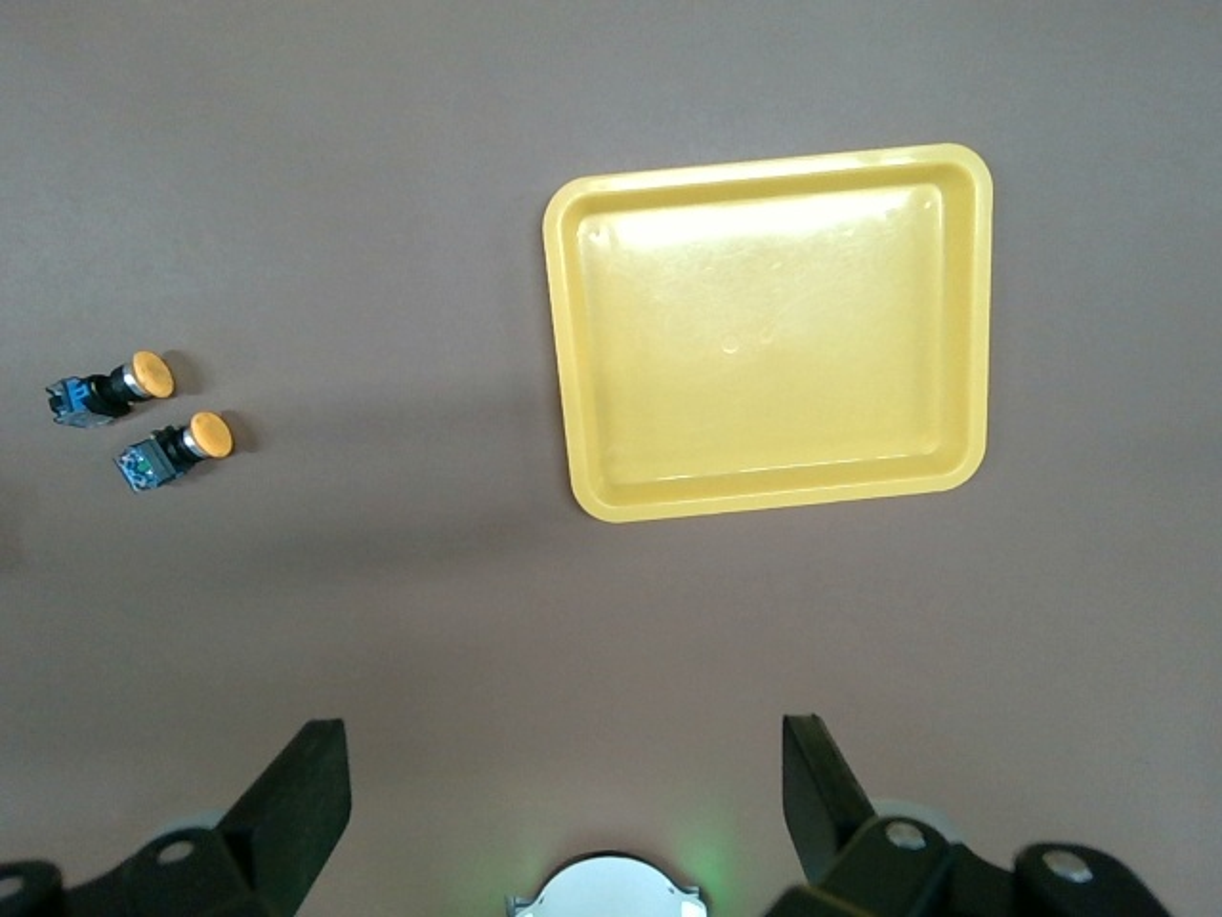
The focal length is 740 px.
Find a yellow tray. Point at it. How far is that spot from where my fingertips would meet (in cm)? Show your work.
Where the fingertips would meet: at (567, 730), depth ≈ 16.4 cm
Yellow tray: at (770, 323), depth ≈ 58.5 cm
Forward = object depth - fingertip depth = 58.5 - 16.4 = 42.1 cm
Right of the fingertips ≈ 13.3 cm
Down from the fingertips ≈ -16.9 cm
Total distance = √(forward² + right² + down²) = √(42.1² + 13.3² + (-16.9)²) = 47.3 cm
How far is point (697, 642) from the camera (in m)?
0.652
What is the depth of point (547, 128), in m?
0.546
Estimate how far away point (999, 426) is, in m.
0.607
